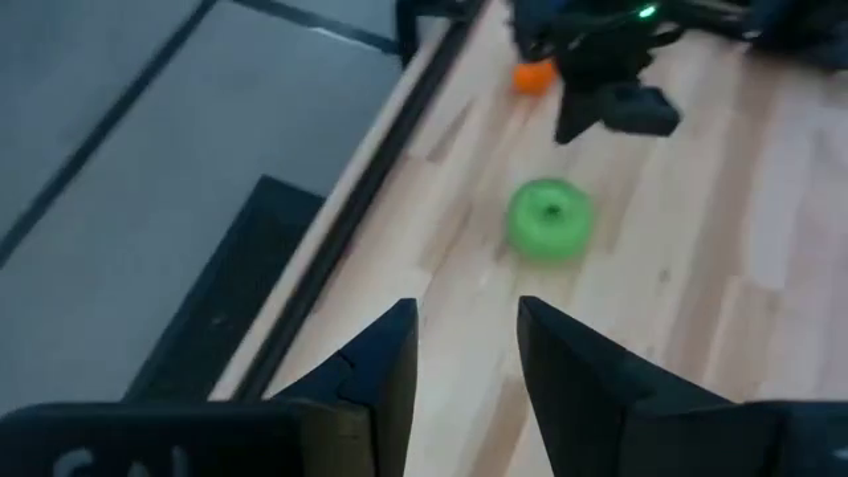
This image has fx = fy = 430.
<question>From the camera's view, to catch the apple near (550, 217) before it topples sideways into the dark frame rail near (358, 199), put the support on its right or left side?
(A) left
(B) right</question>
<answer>A</answer>
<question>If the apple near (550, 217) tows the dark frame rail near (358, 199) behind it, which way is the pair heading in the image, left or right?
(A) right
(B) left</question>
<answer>A</answer>
